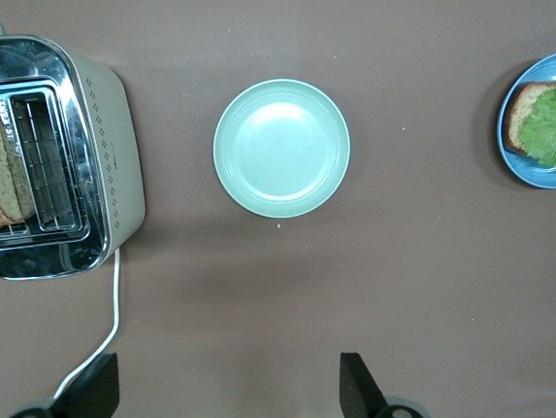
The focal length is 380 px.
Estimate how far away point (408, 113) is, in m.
0.56
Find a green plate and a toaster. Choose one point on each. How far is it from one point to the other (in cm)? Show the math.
Green plate: at (281, 148), depth ≈ 56.2 cm
Toaster: at (37, 156), depth ≈ 40.2 cm
Difference in the image plane ≈ 27.7 cm
Depth difference = 56.2 − 40.2 = 16.0 cm
Total distance = √(difference in the image plane² + depth difference²) = √(27.7² + 16.0²) = 32.0 cm
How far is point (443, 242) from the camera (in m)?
0.61
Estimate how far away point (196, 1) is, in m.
0.52
